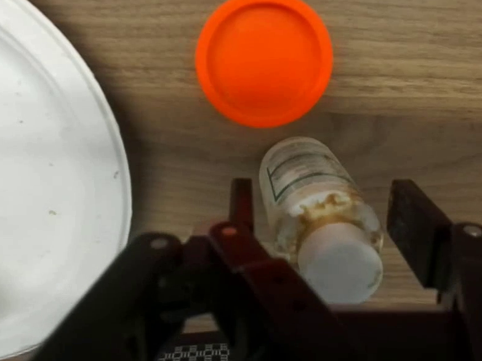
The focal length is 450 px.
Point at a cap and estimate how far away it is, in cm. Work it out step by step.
Pixel: (341, 265)
Edges: (316, 229), (364, 300)
Size in the image = sqrt((364 - 316)^2 + (300 - 229)^2) = 86 px
True size ≈ 2.8 cm
Depth = focal length * true size / size in the image = 450 * 2.8 / 86 = 14.7 cm
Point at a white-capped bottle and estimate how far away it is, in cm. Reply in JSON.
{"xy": [314, 209], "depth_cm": 16.1}
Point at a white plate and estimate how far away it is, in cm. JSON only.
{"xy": [12, 123], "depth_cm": 22.4}
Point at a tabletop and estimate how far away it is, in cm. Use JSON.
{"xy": [461, 43], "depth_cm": 22.3}
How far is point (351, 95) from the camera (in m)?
0.229
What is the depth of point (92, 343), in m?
0.084
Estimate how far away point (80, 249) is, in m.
0.240
